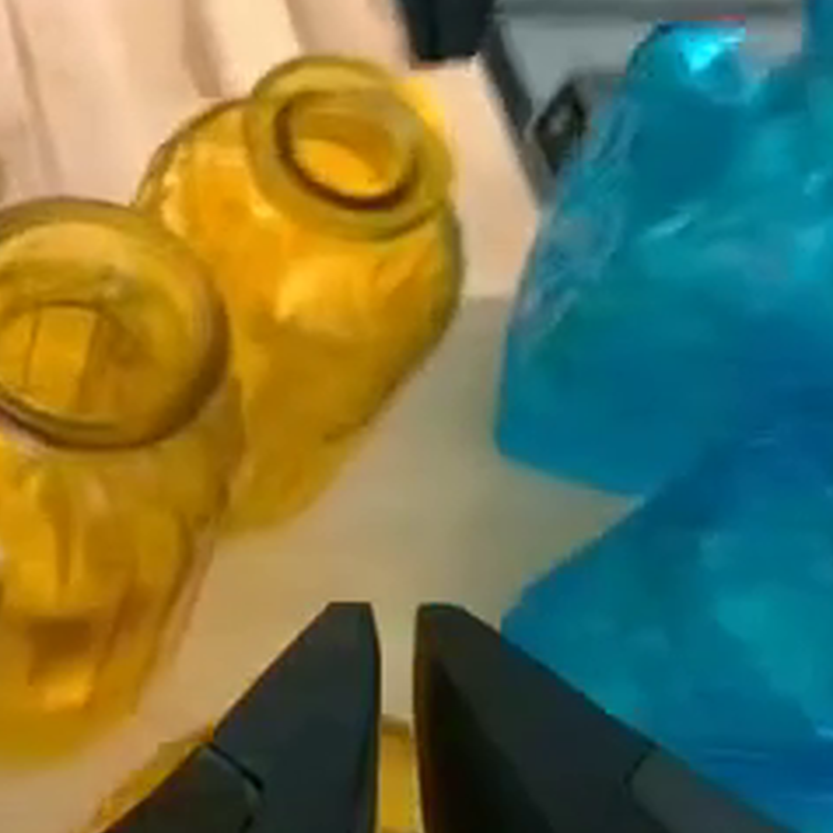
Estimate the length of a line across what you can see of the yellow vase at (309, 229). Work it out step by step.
Real span ≈ 6.7 cm
Opposite edges: (264, 77), (368, 426)
Span in the image = √((368 - 264)² + (426 - 77)²) = 364 px
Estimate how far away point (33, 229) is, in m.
0.143
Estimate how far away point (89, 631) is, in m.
0.166
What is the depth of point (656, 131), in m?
0.218
